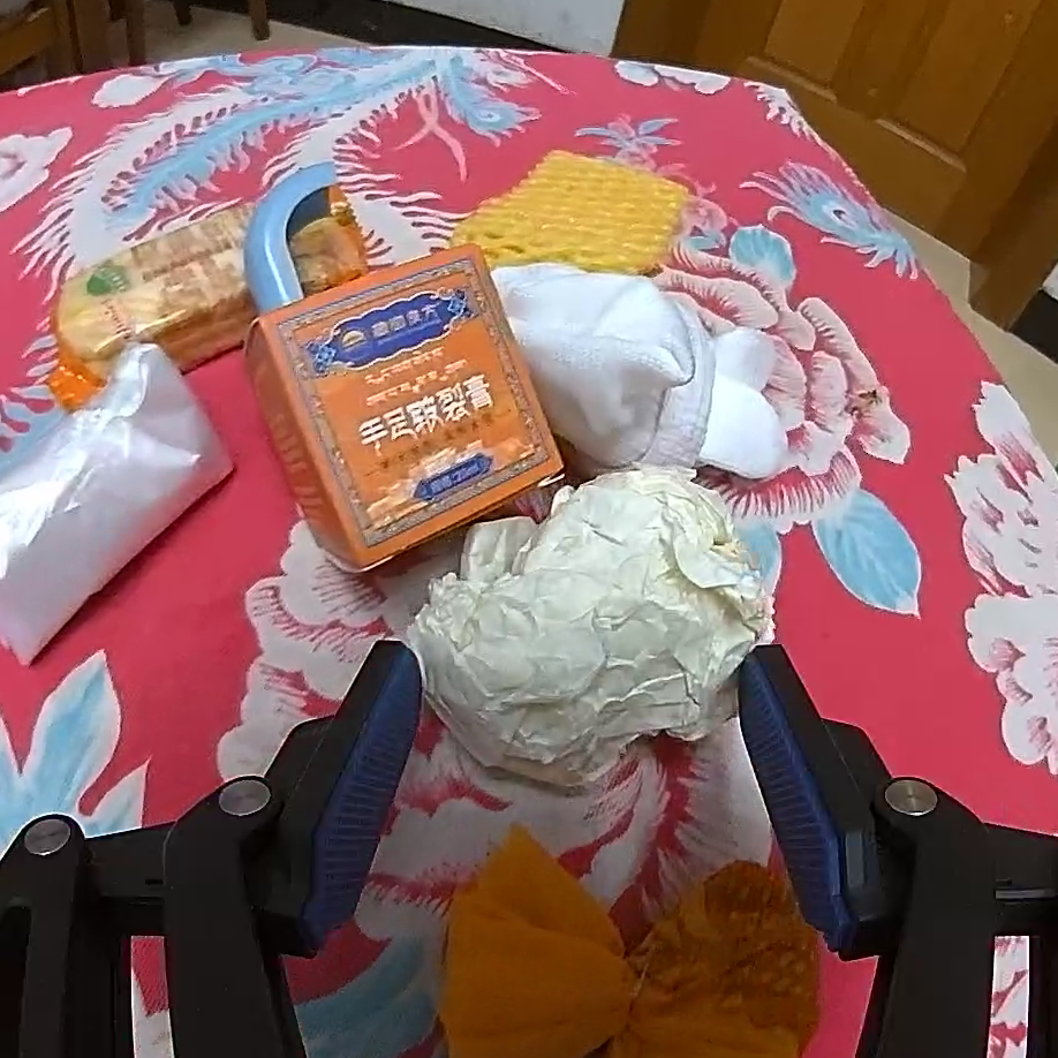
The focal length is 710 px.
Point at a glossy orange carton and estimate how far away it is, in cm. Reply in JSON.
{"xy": [407, 406], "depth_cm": 12.1}
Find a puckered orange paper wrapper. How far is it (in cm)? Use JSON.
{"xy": [626, 1000], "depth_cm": 9.8}
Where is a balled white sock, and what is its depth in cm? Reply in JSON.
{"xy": [660, 365], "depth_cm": 13.0}
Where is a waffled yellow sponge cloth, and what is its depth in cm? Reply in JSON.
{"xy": [574, 216], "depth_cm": 21.9}
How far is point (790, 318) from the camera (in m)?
0.235
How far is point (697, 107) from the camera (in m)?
0.327
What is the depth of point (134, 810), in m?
0.111
